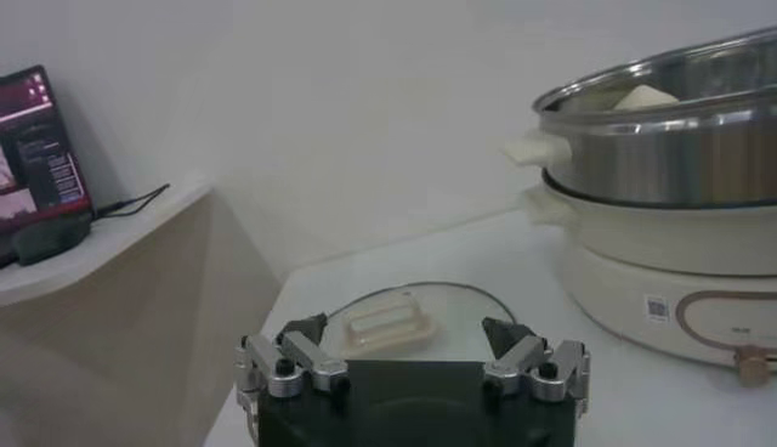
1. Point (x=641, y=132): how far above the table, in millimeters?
206
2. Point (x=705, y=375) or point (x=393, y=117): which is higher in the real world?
point (x=393, y=117)
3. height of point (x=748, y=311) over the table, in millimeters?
70
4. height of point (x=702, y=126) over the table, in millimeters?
207
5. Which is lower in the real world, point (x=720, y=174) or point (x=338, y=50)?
point (x=720, y=174)
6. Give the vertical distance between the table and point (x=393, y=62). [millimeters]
291
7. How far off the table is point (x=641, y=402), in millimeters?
0
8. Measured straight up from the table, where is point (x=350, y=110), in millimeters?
240
